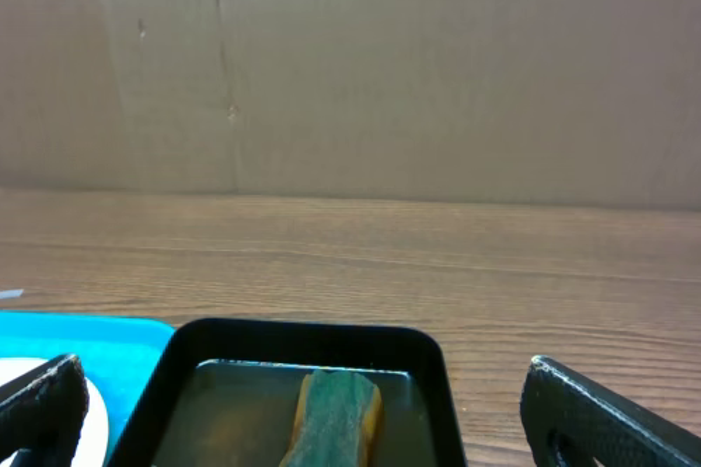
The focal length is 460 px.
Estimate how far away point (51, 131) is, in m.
0.65
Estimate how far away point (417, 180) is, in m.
0.61
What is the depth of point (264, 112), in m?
0.59
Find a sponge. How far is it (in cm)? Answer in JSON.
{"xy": [338, 405], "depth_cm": 27.6}
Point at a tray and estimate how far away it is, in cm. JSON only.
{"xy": [216, 405], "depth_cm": 31.0}
